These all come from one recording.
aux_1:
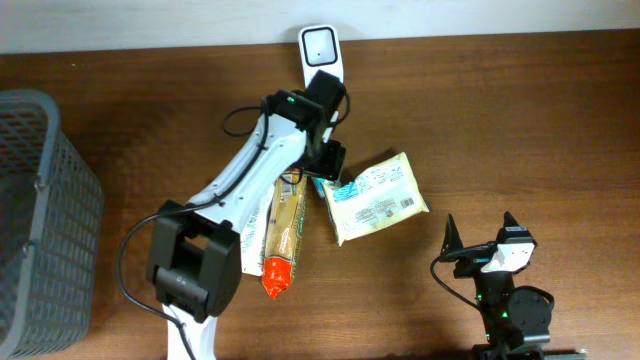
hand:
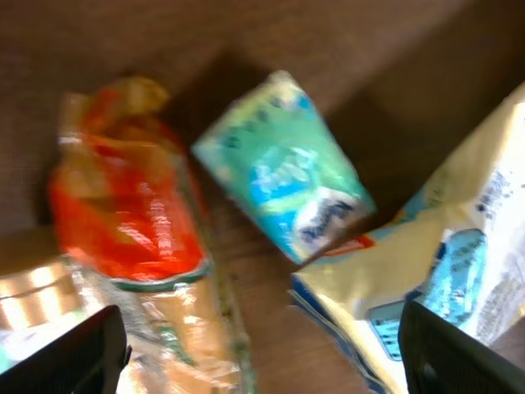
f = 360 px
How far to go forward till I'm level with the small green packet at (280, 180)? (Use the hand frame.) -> Around 6.7 centimeters to go.
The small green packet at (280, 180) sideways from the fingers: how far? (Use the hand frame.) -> 0.7 centimeters right, approximately.
